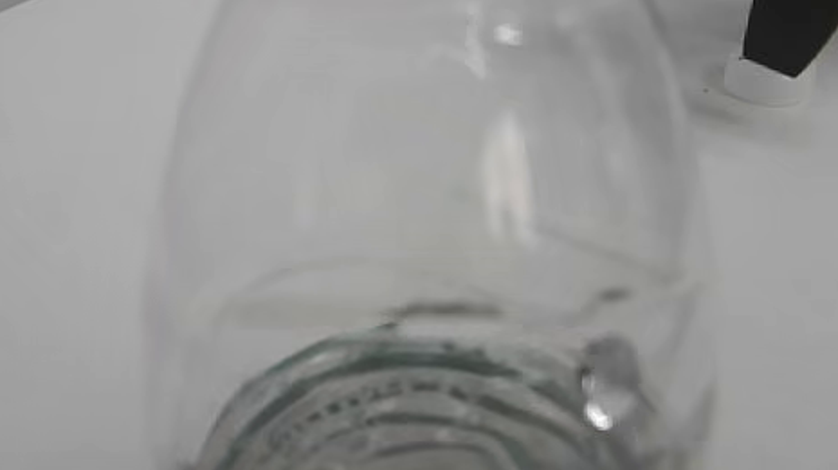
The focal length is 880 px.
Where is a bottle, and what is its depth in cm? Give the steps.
Location: (429, 343)
Endpoints: (148, 297), (703, 297)
Apparent size = 703 - 148 = 555 px
Physical size: about 15.8 cm
Distance from the camera = focal length * physical size / apparent size = 880 * 15.8 / 555 = 25.1 cm
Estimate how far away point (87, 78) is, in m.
0.357
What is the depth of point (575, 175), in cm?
30.6
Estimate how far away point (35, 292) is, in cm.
25.5
